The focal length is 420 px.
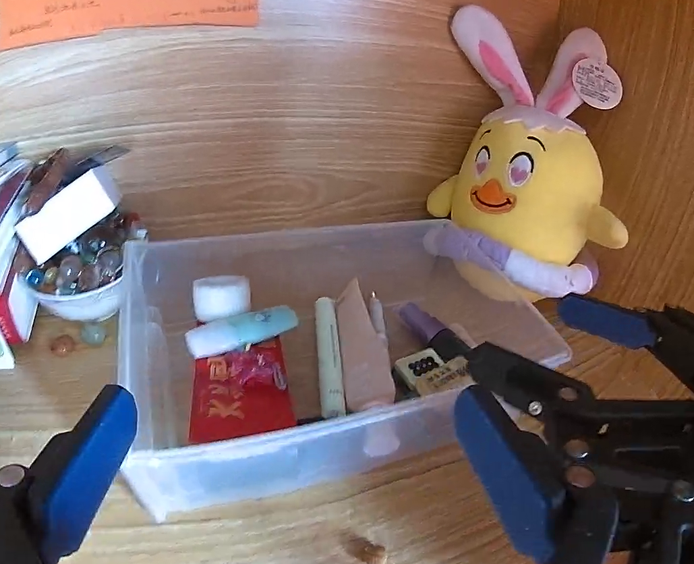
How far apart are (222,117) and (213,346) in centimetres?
19.1

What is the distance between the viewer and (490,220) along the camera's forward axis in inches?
13.17

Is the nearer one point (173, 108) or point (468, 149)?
point (173, 108)

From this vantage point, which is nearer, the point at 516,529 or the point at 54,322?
the point at 516,529

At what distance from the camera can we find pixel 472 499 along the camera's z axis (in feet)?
0.745

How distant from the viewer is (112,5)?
0.708ft

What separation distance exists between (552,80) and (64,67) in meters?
0.425

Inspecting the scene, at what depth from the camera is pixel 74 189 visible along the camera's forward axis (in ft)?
0.749

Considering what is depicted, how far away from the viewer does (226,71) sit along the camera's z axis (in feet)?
0.940

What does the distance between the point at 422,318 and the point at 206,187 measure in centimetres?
21.3

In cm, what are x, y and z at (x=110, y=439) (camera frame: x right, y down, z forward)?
(-5.8, 4.0, 8.6)

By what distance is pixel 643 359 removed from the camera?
0.325 metres

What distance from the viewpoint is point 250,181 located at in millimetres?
352

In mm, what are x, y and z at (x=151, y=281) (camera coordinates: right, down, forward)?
(-137, 0, 269)

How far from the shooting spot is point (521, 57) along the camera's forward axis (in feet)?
1.192

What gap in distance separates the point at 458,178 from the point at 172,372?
31.0 cm

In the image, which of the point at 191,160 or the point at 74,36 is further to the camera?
the point at 191,160
